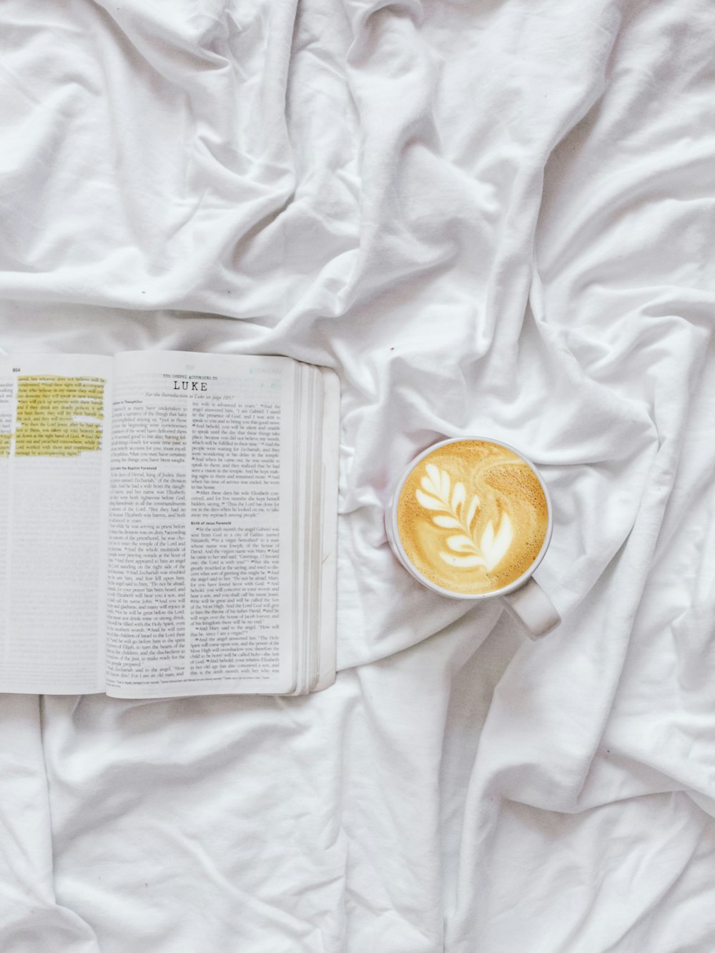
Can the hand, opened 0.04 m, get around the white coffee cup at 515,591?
No.
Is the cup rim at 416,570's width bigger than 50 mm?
Yes.
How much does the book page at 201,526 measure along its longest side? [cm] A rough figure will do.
22 cm.
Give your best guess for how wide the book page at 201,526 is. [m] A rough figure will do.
0.11 m.
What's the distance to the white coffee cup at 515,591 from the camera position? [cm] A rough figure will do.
65 cm.
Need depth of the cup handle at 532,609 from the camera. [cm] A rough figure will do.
65 cm.
